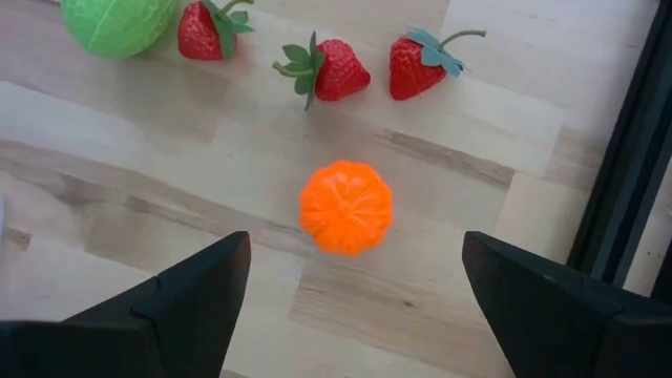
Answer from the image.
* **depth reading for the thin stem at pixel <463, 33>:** 0.20 metres.
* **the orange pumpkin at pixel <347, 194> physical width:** 0.05 metres.
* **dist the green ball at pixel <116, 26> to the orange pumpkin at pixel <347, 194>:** 0.14 metres.
